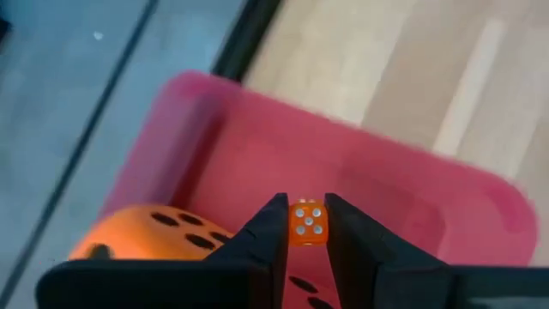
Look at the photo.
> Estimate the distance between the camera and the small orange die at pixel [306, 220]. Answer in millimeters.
94 millimeters.
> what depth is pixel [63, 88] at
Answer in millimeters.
1443 millimeters.
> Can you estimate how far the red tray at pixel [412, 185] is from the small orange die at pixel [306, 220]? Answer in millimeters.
108 millimeters.
